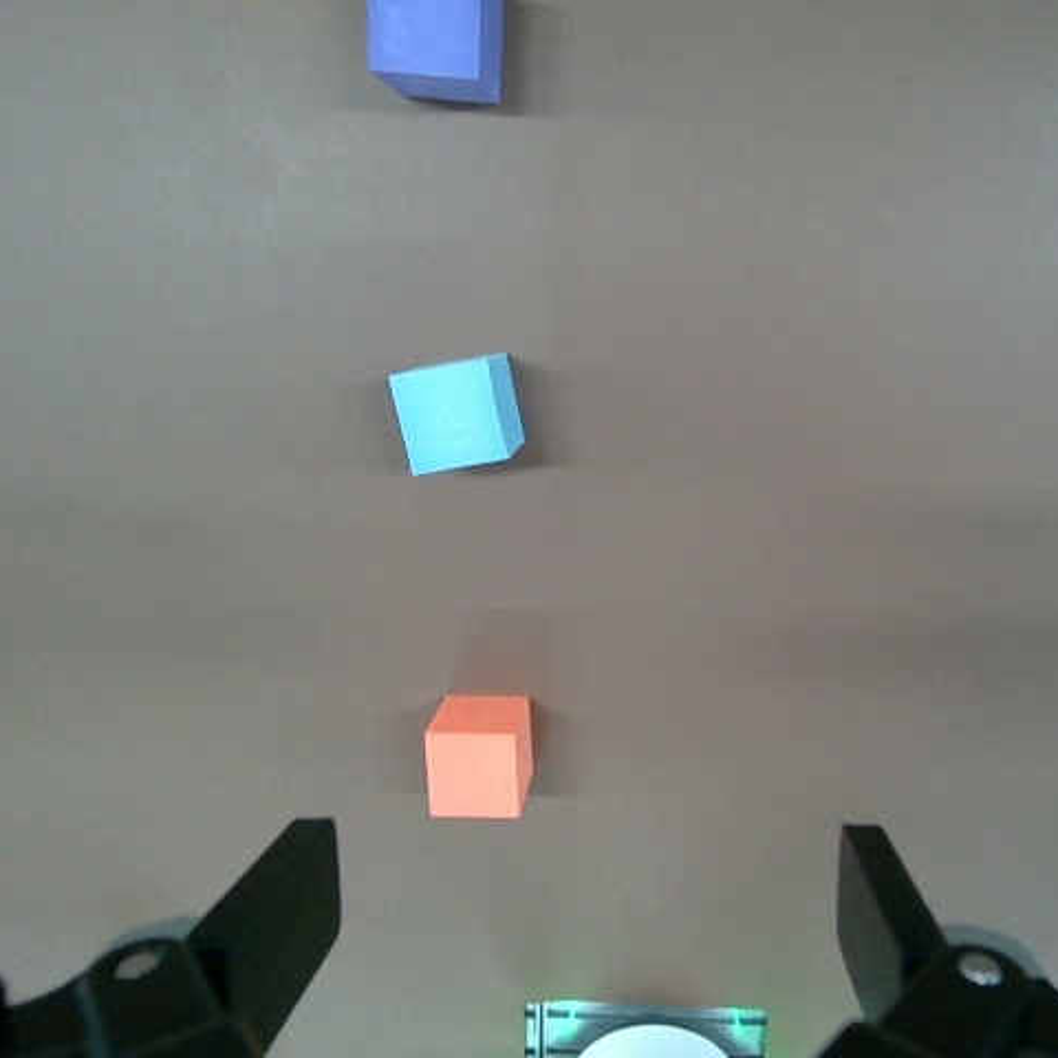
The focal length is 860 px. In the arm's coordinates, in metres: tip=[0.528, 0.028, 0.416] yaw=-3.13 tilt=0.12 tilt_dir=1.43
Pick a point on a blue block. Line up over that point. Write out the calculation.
Blue block: at (459, 417)
Spot straight below the gripper: (642, 472)
Offset right in the image ≈ -0.105 m
Offset up in the image ≈ 0.044 m
Image right, in the arm's axes = (cos(yaw), sin(yaw)) = (cos(-3.13), sin(-3.13)) = (-1.000, -0.012)
Image up, in the arm's axes = (-sin(yaw), cos(yaw)) = (0.012, -1.000)
Move = offset right × image right + offset up × image up = -0.105 × (-1.000, -0.012) + 0.044 × (0.012, -1.000) = (0.106, -0.043) m
Target = tip + move = (0.528, 0.028) + (0.106, -0.043) = (0.634, -0.015) m
Length of the move = √(0.106² + (-0.043)²) = 0.114 m
Lined up before moving (within 0.02 m)? 0.114 ≥ 0.02, so no
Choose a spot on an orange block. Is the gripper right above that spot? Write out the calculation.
Orange block: at (479, 732)
Spot straight below the gripper: (642, 472)
Offset right in the image ≈ -0.108 m
Offset up in the image ≈ -0.165 m
Image right, in the arm's axes = (cos(yaw), sin(yaw)) = (cos(-3.13), sin(-3.13)) = (-1.000, -0.012)
Image up, in the arm's axes = (-sin(yaw), cos(yaw)) = (0.012, -1.000)
Move = offset right × image right + offset up × image up = -0.108 × (-1.000, -0.012) + (-0.165) × (0.012, -1.000) = (0.106, 0.166) m
Target = tip + move = (0.528, 0.028) + (0.106, 0.166) = (0.634, 0.194) m
Length of the move = √(0.106² + 0.166²) = 0.197 m
Lined up (within 0.02 m)? 0.197 ≥ 0.02, so no
